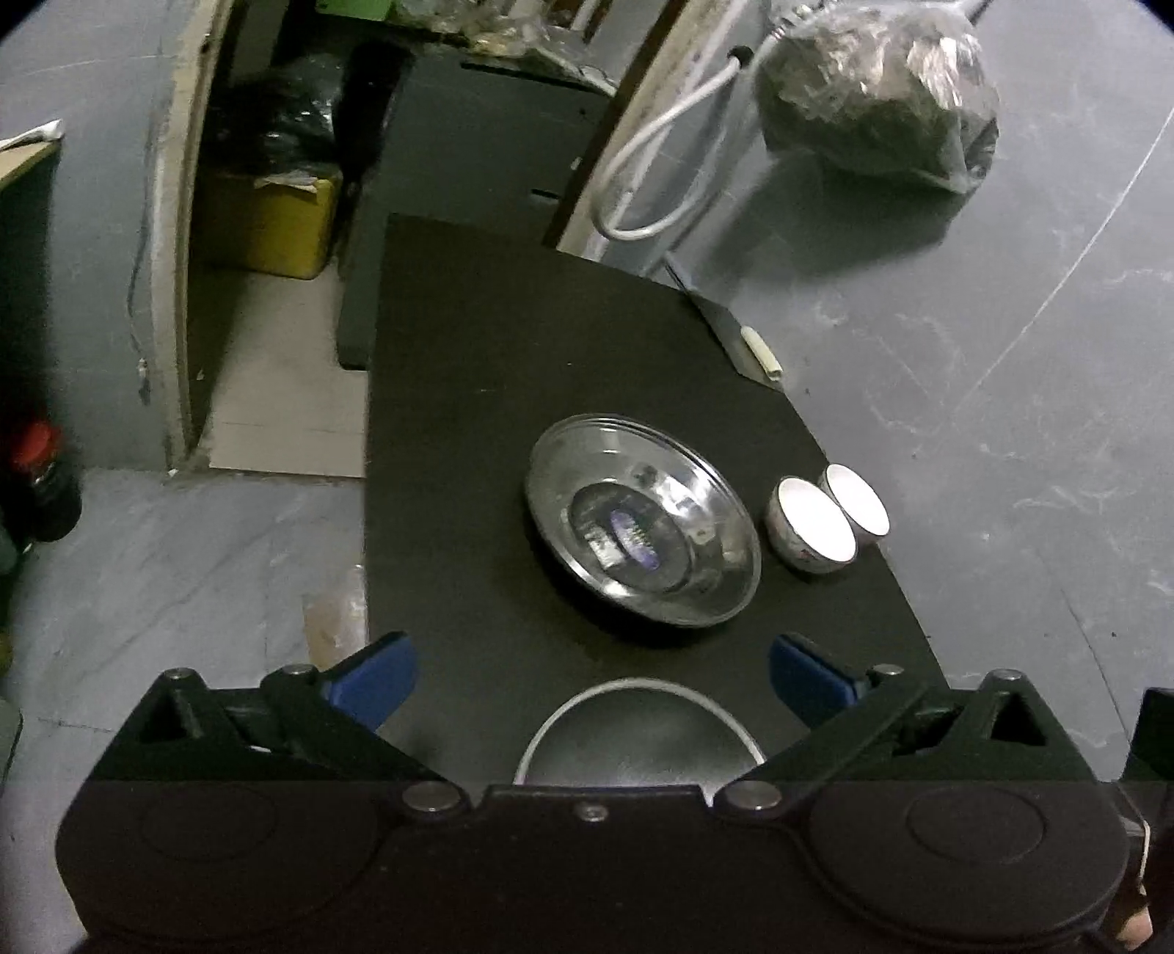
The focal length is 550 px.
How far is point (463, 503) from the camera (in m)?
0.33
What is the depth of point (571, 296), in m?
0.57
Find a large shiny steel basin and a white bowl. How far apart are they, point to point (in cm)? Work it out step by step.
Large shiny steel basin: pixel (633, 511), depth ≈ 37.4 cm
White bowl: pixel (808, 531), depth ≈ 41.2 cm
Difference in the image plane ≈ 14.4 cm
Depth difference = 41.2 - 37.4 = 3.8 cm
Straight-line distance = √(difference in the image plane² + depth difference²) = √(14.4² + 3.8²) = 14.9 cm
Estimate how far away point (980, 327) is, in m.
0.42
